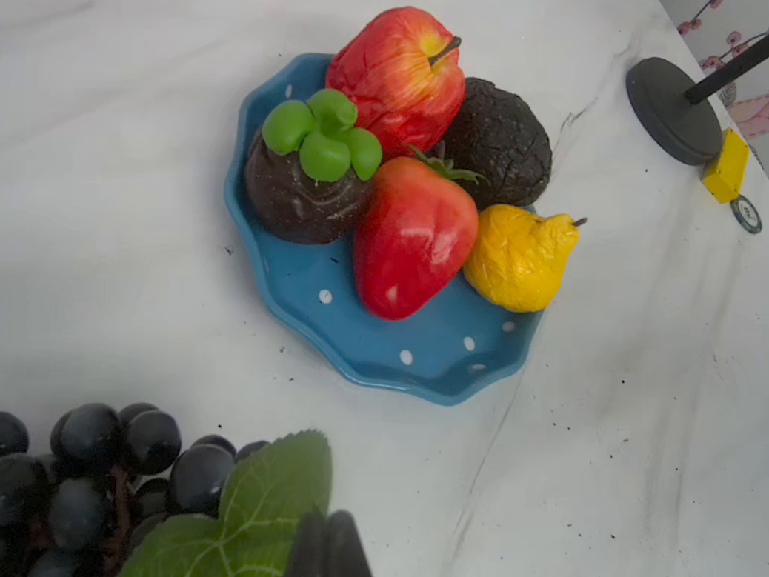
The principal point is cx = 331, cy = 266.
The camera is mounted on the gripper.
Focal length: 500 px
Give the avocado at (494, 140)'s coordinates in the camera frame, in centimetres, with axes x right, y down, z forward.
(9.0, -6.0, 26.8)

Output the position of the red apple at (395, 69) relative to the camera: x, y, z in centimetres, axes x right, y down, z forward.
(3.2, -8.3, 23.3)

